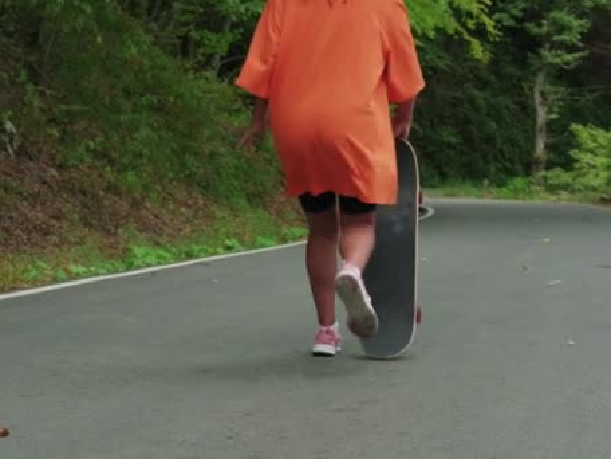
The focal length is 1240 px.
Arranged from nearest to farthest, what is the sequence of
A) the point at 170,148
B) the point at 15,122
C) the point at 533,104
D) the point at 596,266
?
1. the point at 596,266
2. the point at 15,122
3. the point at 170,148
4. the point at 533,104

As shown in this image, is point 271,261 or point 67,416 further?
point 271,261

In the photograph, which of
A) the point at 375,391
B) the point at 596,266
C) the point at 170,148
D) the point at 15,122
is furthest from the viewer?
the point at 170,148

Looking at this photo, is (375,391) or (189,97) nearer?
(375,391)

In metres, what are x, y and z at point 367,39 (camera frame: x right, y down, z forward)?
(0.27, -0.83, 5.44)

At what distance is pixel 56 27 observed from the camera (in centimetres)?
1625

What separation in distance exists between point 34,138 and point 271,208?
5866mm

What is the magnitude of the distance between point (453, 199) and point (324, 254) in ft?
101

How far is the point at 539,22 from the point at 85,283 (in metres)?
37.4

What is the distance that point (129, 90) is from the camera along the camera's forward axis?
1783 cm

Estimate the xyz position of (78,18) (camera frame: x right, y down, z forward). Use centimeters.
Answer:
(-292, -271, 1587)

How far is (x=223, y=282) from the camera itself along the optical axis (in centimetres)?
972

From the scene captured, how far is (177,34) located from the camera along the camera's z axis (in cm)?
2062

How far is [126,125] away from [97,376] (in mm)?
11385

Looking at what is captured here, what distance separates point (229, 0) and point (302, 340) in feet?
40.4

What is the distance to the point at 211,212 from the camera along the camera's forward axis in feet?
54.3

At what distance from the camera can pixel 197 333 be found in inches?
267

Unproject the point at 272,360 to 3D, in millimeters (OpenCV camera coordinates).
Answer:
(-156, 622, 5885)

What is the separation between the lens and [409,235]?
19.2 ft

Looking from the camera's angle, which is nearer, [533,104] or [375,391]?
[375,391]

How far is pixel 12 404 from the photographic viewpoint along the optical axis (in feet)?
15.6

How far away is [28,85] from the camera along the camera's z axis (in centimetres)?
1472

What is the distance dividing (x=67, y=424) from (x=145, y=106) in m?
13.8
